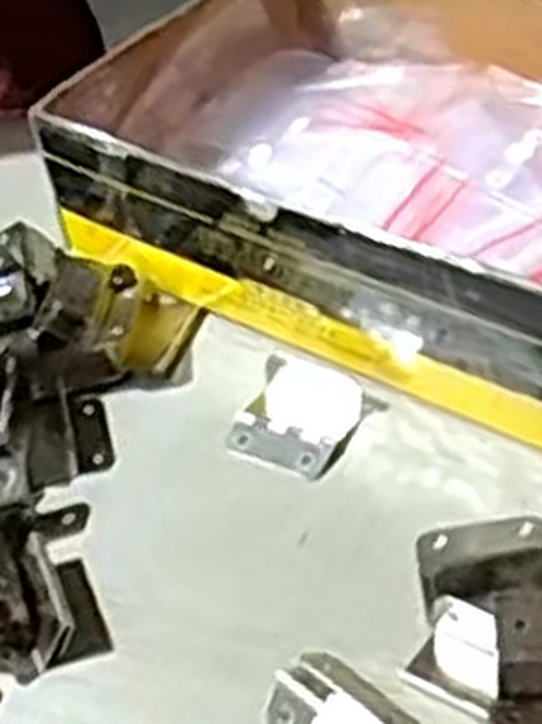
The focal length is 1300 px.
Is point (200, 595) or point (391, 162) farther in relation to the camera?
point (391, 162)

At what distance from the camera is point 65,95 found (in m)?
0.529

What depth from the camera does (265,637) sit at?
1.369ft

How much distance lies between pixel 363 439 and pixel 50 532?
110 millimetres

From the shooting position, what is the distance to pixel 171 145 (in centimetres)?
57.0

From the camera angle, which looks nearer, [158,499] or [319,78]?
[158,499]

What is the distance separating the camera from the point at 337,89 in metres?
0.578

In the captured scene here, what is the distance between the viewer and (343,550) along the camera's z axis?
0.433 metres

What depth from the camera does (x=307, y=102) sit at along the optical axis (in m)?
0.574

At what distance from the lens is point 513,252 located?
476mm

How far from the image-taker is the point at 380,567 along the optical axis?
42.6 cm

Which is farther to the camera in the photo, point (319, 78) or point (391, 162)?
point (319, 78)

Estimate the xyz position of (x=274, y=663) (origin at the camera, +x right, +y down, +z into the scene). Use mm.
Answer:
(2, 89, 411)

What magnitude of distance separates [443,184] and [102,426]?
6.19 inches

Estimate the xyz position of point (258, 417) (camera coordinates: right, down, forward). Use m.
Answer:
(-0.004, 0.019, 0.482)

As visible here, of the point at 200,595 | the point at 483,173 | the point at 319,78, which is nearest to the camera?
the point at 200,595

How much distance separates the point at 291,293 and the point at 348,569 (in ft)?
0.348

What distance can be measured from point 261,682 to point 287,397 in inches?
4.56

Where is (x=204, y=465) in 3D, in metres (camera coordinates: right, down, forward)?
(-0.023, 0.035, 0.475)

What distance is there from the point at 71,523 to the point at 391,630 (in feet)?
0.399

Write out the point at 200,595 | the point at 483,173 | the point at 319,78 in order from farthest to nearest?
the point at 319,78 > the point at 483,173 > the point at 200,595

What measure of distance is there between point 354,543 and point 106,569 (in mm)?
82

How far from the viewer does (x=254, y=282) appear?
19.47 inches
